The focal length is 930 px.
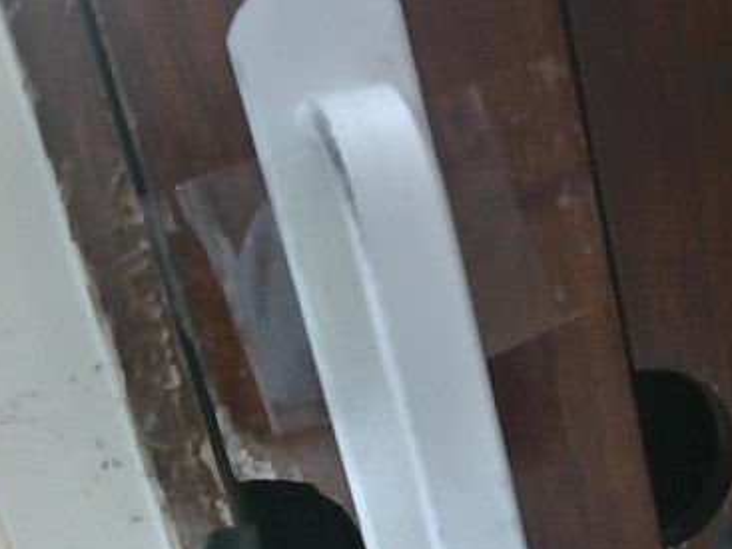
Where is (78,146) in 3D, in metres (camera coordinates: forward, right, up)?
(0.159, -0.047, 0.021)

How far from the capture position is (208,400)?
0.17 m

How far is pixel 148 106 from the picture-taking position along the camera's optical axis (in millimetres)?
159

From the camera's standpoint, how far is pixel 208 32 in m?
0.16

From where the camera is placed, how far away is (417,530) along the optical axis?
16.1cm

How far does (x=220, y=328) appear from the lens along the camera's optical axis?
165 mm

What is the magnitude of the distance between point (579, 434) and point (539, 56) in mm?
71

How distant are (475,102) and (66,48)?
6.9cm

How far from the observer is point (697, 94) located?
0.17 meters

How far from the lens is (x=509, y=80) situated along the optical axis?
16.7 cm

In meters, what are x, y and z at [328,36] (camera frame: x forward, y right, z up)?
(0.157, -0.006, 0.039)

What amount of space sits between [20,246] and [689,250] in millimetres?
122

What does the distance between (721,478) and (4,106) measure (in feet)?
0.50

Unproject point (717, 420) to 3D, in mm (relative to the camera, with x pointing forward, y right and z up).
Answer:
(183, 70, -29)

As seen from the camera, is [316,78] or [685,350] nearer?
[316,78]

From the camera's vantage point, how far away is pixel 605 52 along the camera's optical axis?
0.17 metres

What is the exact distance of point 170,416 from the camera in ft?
0.54

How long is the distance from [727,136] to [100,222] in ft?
0.38

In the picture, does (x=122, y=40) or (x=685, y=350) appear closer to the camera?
(x=122, y=40)

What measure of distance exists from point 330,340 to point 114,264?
3.9 cm
